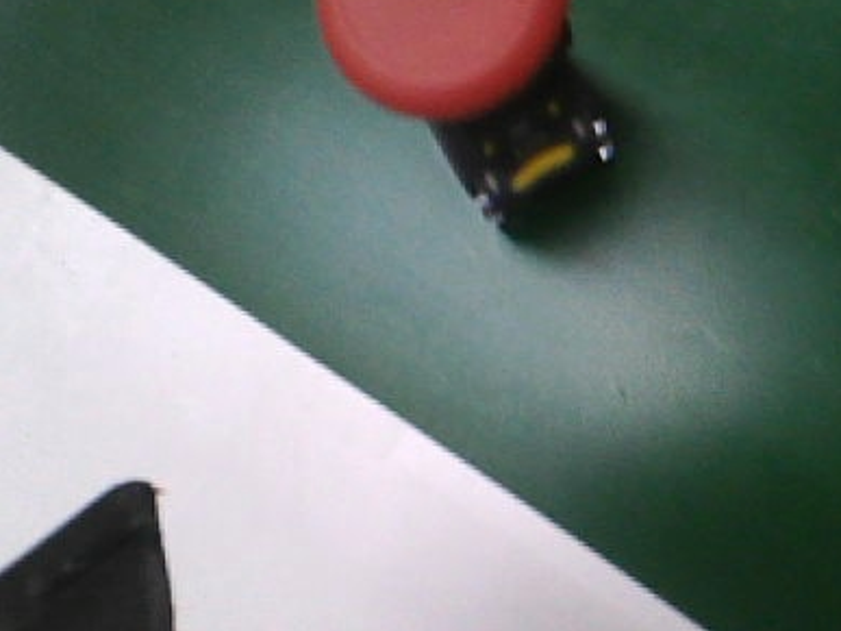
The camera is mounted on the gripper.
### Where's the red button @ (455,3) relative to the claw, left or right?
left

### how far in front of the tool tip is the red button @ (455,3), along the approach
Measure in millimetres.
53 mm

